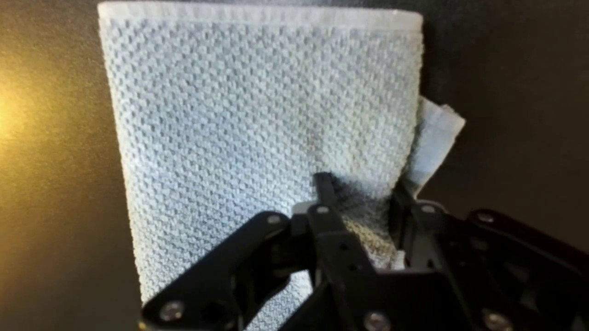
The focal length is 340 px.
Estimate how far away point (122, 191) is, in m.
0.220
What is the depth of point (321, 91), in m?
0.147
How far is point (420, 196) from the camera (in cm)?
17.5
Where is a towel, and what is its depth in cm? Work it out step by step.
Position in the image: (264, 92)
Endpoints: (120, 152), (417, 110)
Apparent span = √((417 − 120)² + (152 − 110)²) = 300 px
Actual span ≈ 13.7 cm
Depth = focal length × actual span / apparent span = 340 × 13.7 / 300 = 15.5 cm
